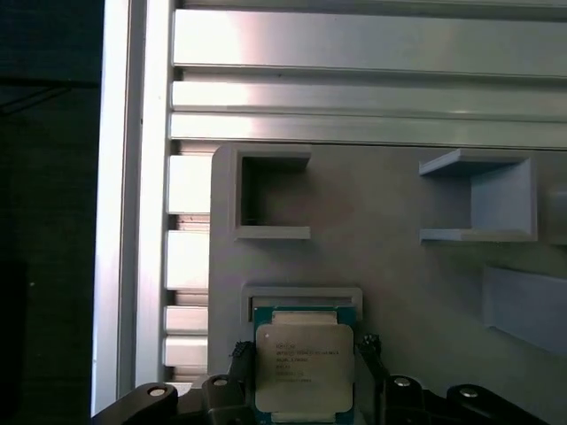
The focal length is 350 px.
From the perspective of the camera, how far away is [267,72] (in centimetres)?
19.0

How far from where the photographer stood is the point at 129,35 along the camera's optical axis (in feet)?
0.614

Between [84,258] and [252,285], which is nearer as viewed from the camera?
[252,285]

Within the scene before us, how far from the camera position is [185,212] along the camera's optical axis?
18.7cm

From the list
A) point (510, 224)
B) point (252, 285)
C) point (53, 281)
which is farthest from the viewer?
point (53, 281)

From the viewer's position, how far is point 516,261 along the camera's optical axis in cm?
18.2

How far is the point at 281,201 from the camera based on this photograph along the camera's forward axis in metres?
0.181

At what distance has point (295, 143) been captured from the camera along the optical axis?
0.615ft

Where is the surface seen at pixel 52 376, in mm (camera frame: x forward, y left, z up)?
(1004, 665, -462)

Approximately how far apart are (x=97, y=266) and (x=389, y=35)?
0.199 meters

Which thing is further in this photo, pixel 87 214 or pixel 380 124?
pixel 87 214

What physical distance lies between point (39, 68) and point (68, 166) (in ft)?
1.013

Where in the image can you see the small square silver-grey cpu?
[303, 373]

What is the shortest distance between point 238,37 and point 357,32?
6.5 cm

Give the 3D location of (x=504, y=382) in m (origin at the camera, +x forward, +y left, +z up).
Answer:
(0.180, -0.115, -0.086)

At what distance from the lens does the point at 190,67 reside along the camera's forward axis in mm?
189

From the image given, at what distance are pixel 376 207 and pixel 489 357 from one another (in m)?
0.098

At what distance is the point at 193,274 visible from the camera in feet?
0.607
